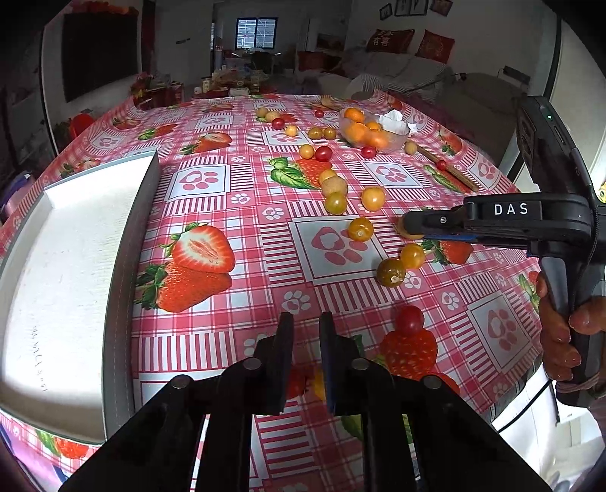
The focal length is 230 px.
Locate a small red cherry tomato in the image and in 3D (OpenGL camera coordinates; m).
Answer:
(410, 319), at (0.068, -0.040, -0.137)

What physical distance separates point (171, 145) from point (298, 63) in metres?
3.84

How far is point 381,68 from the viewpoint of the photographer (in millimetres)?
1824

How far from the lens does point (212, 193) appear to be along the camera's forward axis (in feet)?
0.74

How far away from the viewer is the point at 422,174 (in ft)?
1.04

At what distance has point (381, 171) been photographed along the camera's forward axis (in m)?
0.30

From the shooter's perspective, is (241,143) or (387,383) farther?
(241,143)

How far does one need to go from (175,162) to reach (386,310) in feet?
1.02

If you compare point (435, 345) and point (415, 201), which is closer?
point (435, 345)

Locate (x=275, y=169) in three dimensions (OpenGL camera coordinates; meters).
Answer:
(-0.037, 0.108, -0.267)

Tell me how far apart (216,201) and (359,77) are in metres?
1.73

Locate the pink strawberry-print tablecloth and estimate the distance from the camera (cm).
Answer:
[242,265], 17.1 cm

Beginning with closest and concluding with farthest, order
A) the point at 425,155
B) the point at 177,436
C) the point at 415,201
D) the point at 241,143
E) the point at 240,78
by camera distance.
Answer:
the point at 177,436 → the point at 415,201 → the point at 241,143 → the point at 425,155 → the point at 240,78

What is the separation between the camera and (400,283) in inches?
6.43

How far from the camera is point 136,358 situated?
0.11 metres

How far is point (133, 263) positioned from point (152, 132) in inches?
15.38

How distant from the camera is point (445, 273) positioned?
189 mm

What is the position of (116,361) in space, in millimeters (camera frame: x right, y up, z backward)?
(-104, -56, -88)

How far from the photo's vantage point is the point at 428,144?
0.43 meters

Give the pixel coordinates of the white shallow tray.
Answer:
(69,265)
